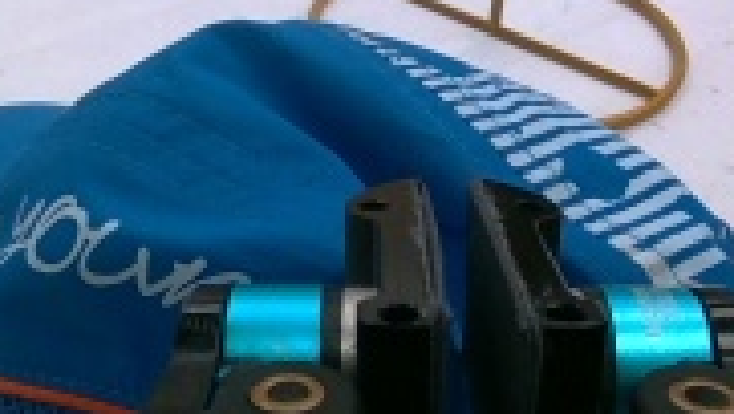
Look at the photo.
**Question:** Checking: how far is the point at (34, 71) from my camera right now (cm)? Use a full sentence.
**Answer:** The point at (34, 71) has a depth from the camera of 33.5 cm.

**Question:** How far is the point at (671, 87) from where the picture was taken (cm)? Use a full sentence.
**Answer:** Along the camera's viewing axis, the point at (671, 87) is 34.5 cm out.

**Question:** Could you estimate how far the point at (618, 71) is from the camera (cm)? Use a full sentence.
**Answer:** The point at (618, 71) appears at a camera distance of 36.1 cm.

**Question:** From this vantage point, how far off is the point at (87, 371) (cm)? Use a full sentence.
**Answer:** The distance between the lens and the point at (87, 371) is 13.0 cm.

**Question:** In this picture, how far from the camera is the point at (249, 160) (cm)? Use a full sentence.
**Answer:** The camera is separated from the point at (249, 160) by 14.6 cm.

